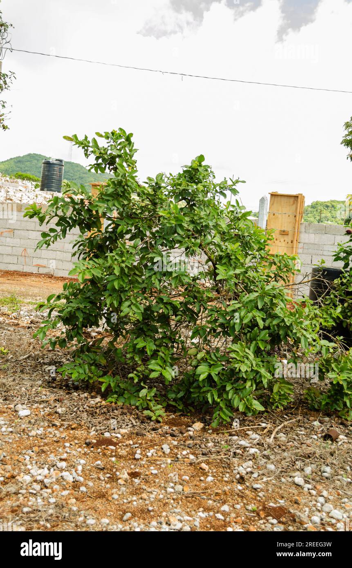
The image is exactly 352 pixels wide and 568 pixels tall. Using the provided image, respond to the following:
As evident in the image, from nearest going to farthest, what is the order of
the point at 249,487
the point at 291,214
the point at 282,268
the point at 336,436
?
1. the point at 249,487
2. the point at 336,436
3. the point at 282,268
4. the point at 291,214

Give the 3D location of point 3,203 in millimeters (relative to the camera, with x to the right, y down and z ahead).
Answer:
(-3885, -1809, 9641)

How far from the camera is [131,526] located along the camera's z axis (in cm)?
183

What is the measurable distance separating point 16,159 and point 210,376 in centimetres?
2476

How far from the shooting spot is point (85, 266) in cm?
284

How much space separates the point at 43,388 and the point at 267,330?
67.7 inches

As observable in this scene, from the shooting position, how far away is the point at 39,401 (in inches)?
119

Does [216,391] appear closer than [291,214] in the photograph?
Yes

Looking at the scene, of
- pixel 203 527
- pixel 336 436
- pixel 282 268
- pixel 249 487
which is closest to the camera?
pixel 203 527

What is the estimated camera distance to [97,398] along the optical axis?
10.2 feet

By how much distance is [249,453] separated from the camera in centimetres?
251

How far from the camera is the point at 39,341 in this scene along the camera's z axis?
4.20m

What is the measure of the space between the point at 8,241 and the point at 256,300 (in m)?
8.00

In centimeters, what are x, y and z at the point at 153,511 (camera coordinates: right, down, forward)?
(-10, 103, 193)

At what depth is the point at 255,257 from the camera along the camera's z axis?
10.6 ft

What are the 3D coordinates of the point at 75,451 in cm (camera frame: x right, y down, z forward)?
(-57, 95, 243)

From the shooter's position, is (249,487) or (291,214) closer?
(249,487)

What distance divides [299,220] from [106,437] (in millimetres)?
6101

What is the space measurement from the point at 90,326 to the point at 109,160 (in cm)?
122

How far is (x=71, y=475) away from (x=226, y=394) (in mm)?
1063

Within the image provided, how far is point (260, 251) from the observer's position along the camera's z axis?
3.37 meters

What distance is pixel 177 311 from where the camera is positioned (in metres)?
3.03

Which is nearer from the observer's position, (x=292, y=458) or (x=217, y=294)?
(x=292, y=458)
